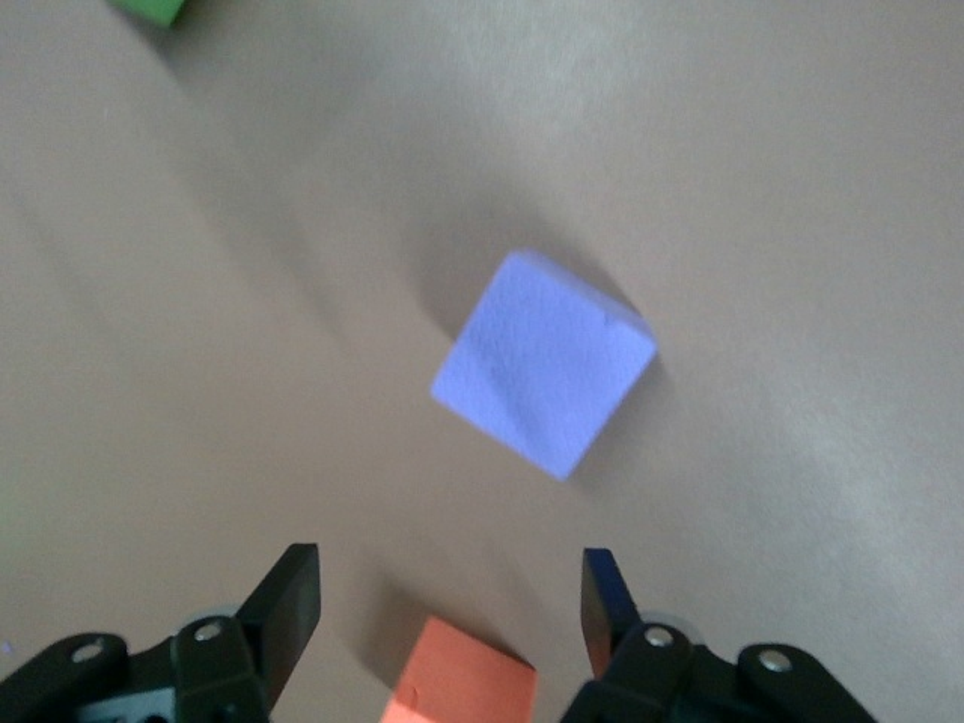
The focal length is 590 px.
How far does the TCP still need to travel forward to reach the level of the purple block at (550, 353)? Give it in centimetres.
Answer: 4.2 cm
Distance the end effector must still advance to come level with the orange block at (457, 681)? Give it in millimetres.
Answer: 112 mm
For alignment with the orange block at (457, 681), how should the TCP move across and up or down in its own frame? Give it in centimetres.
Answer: 0.4 cm left, 10.2 cm down
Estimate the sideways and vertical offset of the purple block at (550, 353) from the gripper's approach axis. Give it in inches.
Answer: 1.3 in right, 2.5 in up
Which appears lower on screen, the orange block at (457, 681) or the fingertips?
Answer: the orange block at (457, 681)
